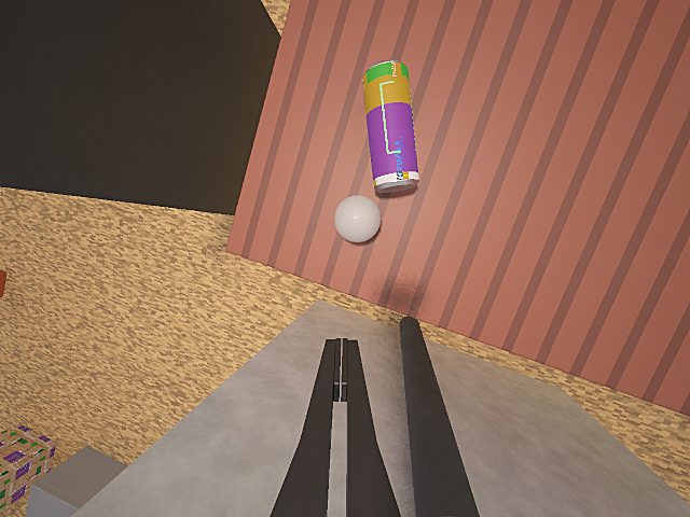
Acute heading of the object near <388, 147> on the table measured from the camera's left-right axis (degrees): 83
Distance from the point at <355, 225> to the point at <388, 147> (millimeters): 93
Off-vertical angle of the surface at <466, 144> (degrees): 90
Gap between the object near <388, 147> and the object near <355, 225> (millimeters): 13
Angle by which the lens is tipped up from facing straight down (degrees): 11
